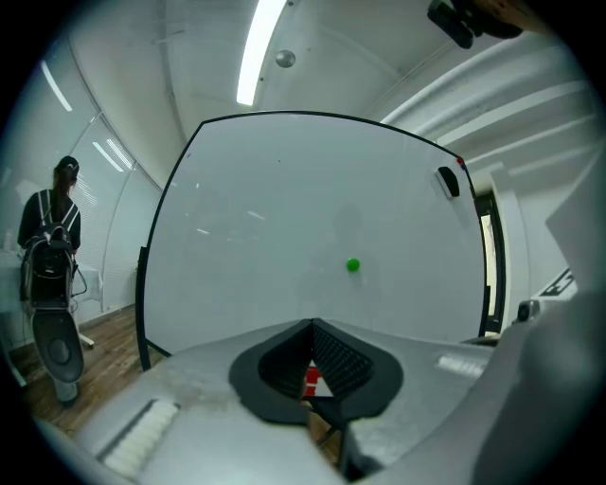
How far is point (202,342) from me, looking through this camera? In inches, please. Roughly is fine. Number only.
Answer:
11
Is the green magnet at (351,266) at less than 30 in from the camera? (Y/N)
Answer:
Y
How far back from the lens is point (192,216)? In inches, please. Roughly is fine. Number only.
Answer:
13
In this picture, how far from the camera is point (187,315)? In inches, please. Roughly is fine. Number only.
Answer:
11
